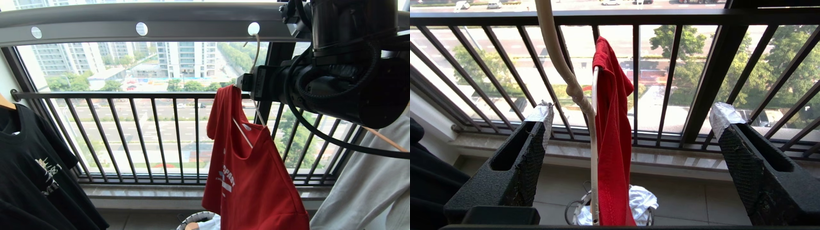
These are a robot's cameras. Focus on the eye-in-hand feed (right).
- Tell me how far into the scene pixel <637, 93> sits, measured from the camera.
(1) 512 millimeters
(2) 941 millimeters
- 2
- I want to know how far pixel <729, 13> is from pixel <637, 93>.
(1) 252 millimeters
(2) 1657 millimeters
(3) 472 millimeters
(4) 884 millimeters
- 3
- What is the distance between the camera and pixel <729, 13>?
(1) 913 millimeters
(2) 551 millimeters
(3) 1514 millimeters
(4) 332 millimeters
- 2
